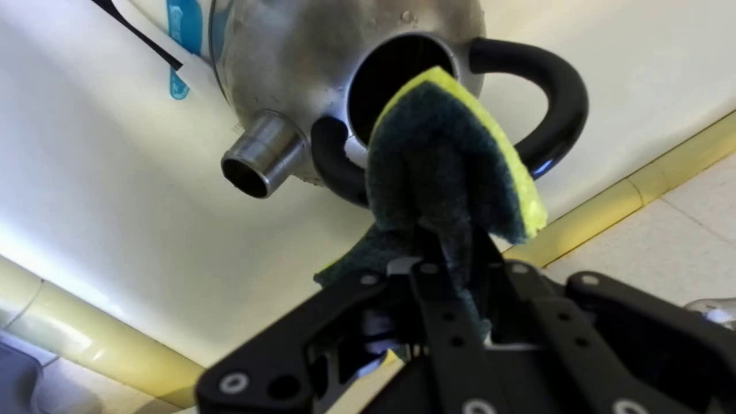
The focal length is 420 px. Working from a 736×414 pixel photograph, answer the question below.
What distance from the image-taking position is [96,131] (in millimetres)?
282

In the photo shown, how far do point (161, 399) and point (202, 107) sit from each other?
0.213 meters

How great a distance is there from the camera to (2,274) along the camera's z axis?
19.6cm

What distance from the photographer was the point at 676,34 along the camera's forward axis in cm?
37.0

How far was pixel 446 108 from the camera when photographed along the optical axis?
0.450ft

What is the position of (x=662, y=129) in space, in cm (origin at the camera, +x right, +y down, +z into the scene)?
(22.8, -6.1, 33.1)

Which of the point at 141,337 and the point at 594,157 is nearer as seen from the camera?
the point at 141,337

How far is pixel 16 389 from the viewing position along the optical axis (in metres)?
0.193

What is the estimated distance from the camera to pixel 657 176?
0.337 meters

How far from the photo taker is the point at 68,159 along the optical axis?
9.78 inches

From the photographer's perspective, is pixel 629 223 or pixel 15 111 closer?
pixel 15 111

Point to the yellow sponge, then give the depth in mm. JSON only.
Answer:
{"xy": [440, 154], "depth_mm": 146}

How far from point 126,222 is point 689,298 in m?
0.377

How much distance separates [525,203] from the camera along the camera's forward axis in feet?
0.447

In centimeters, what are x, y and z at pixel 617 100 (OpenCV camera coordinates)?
(20.4, -8.9, 34.9)

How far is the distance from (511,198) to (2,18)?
300mm

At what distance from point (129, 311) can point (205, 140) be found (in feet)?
0.519

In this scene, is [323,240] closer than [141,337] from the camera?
No
